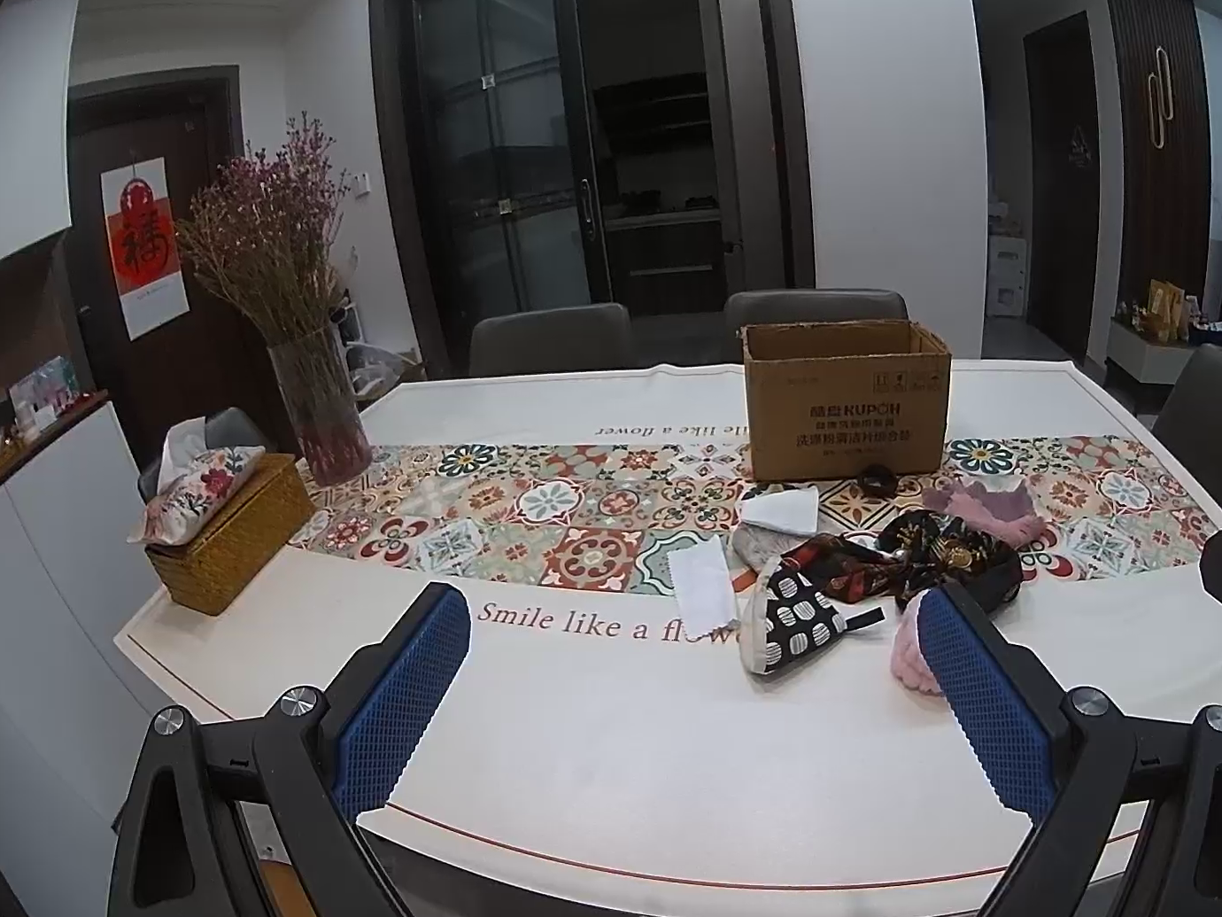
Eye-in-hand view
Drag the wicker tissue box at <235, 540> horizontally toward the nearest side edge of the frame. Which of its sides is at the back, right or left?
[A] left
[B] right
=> B
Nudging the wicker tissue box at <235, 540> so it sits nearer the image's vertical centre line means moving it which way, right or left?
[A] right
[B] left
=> A
